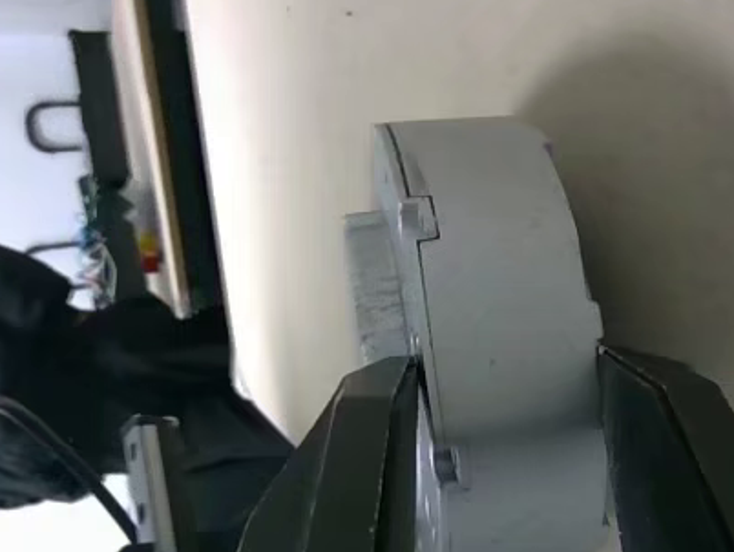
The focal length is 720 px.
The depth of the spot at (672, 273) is eleven centimetres.
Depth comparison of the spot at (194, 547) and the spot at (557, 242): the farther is the spot at (194, 547).
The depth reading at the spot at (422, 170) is ten centimetres.
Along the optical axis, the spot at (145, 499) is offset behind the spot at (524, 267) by eleven centimetres.
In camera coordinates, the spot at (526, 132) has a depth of eleven centimetres.
